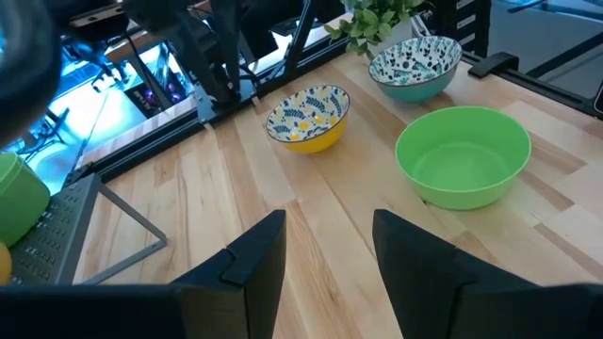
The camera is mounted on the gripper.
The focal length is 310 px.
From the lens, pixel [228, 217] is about 41.3cm away.
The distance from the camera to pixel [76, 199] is 31.4cm.
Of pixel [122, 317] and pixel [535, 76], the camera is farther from pixel [535, 76].
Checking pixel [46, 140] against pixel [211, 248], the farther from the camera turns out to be pixel [46, 140].
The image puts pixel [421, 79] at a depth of 44.5cm.
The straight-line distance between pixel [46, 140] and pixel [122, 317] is 451.0cm.
